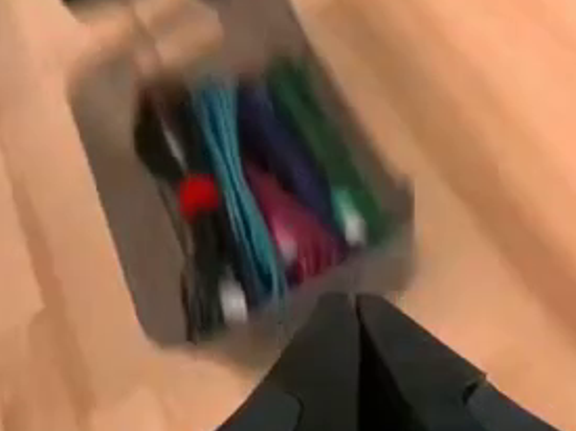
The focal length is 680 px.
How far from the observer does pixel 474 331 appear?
1.162 feet

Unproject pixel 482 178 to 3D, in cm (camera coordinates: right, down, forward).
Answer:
(11.1, -2.1, 38.8)

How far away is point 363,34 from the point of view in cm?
45.8

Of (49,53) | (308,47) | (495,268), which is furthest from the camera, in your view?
(49,53)

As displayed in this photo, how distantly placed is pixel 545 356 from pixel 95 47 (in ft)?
1.289

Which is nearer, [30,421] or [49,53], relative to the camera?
[30,421]

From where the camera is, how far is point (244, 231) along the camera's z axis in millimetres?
376

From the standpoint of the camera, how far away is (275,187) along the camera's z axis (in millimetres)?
385

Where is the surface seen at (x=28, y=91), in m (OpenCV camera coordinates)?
(-0.203, -0.097, 0.530)

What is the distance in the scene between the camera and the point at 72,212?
463mm

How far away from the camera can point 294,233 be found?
368 millimetres

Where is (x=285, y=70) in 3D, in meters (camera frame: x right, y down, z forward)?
(-0.002, -0.095, 0.442)

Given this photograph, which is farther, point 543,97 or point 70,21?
point 70,21

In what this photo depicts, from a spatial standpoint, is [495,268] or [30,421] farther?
[30,421]

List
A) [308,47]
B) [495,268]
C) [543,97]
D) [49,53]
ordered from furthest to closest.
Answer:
[49,53] > [308,47] > [543,97] > [495,268]

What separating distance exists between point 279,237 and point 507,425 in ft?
1.000

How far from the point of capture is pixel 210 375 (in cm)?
38.4

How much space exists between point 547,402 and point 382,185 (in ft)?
0.465

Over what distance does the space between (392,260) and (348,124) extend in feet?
0.299

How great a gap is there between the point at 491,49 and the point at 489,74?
0.064 ft

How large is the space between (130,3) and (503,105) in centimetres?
30.4

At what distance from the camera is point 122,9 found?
53.9 cm

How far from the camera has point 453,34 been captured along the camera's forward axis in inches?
17.18
